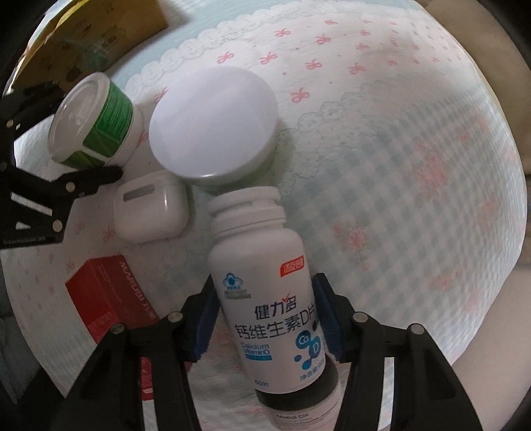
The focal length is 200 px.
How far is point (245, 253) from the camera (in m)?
0.075
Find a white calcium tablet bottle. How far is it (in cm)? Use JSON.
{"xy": [265, 292], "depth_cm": 7.5}
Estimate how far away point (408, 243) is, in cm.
11.9
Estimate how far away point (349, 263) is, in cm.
11.7
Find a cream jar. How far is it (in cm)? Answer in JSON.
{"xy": [212, 123], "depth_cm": 8.0}
